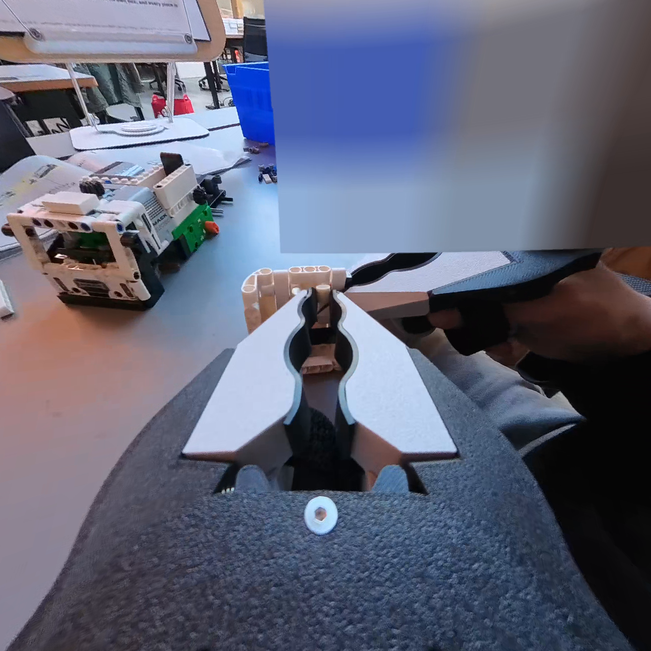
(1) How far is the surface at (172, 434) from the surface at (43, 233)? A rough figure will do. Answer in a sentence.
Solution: The Euclidean distance from the surface at (172, 434) to the surface at (43, 233) measures 34 cm.
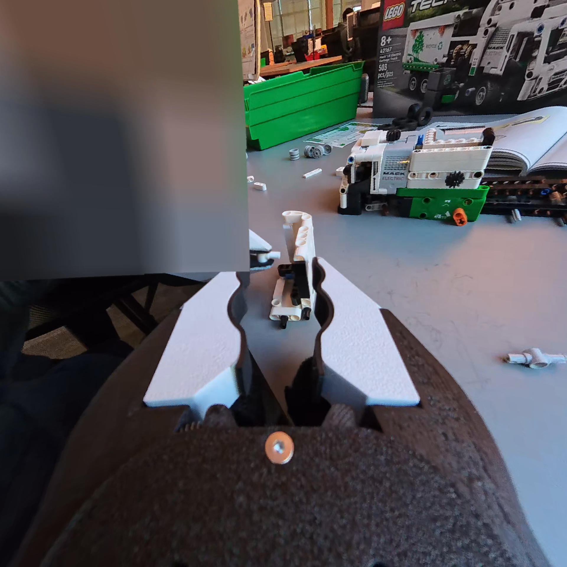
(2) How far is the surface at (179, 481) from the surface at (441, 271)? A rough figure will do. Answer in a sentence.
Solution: The Euclidean distance from the surface at (179, 481) to the surface at (441, 271) measures 21 cm.
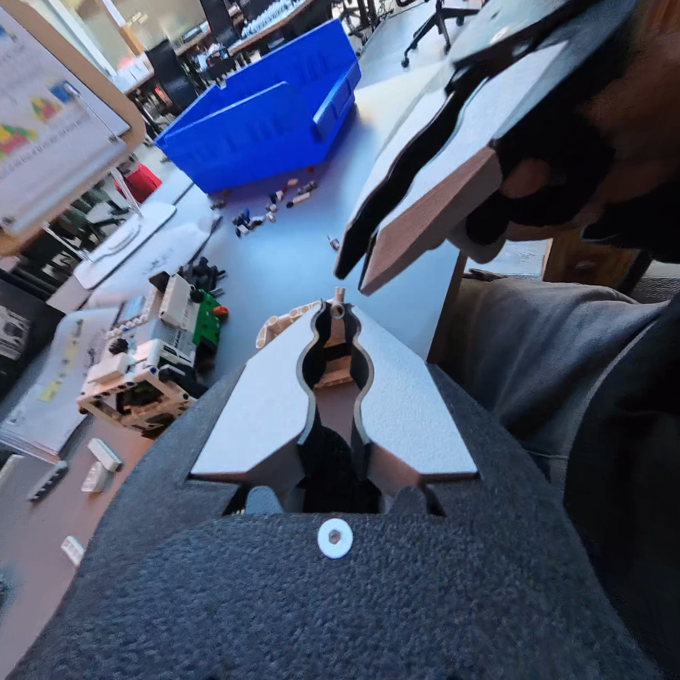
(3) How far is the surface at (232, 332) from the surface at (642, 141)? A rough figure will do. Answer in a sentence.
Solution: The Euclidean distance from the surface at (232, 332) to the surface at (642, 141) measures 30 cm.
